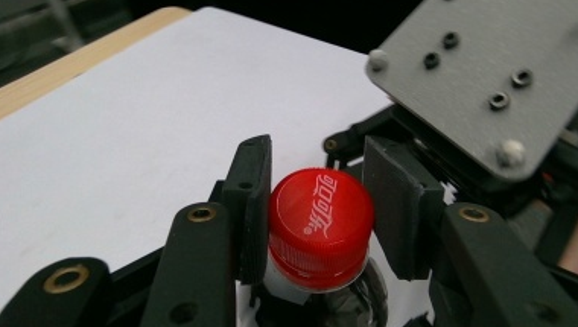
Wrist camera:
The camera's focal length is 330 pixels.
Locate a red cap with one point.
320,219

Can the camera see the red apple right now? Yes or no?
No

